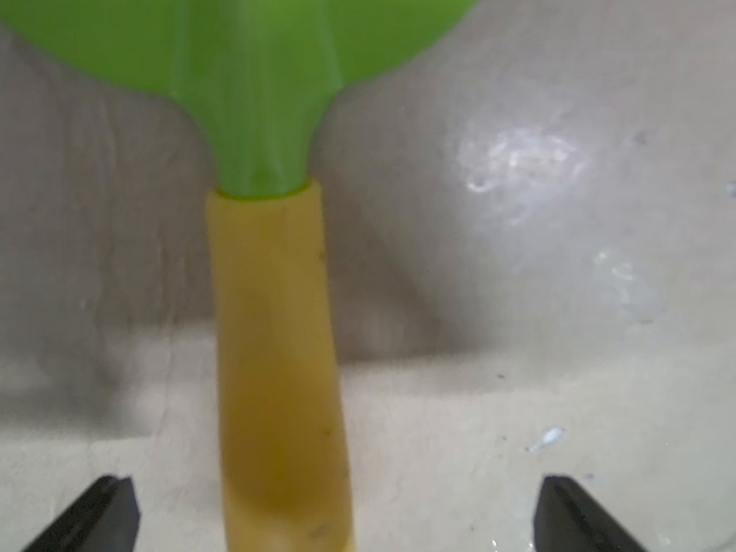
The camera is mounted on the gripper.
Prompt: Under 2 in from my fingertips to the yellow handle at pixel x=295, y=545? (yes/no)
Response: Yes

